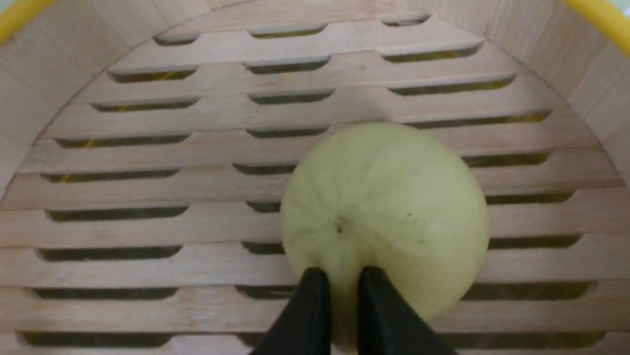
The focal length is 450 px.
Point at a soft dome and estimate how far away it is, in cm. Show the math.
Position in the image: (389, 207)
Opposite edges: (332, 134), (436, 316)
Span in the image = sqrt((436 - 332)**2 + (316 - 134)**2) = 210 px
True span ~ 5.4 cm
Depth = focal length * true span / span in the image = 450 * 5.4 / 210 = 11.6 cm
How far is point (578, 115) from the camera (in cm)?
15.1
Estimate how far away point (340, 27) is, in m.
0.172
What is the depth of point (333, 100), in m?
0.162
